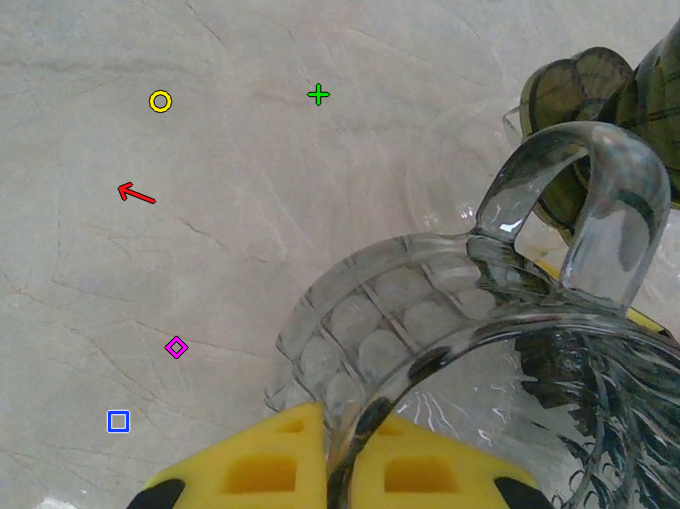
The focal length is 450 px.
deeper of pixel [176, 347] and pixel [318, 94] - Pixel [318, 94]
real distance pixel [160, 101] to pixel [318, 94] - 0.087 m
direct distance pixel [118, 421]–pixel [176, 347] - 0.042 m
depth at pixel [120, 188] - 0.214 m
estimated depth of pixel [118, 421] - 0.206 m
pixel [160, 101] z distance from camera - 0.224 m
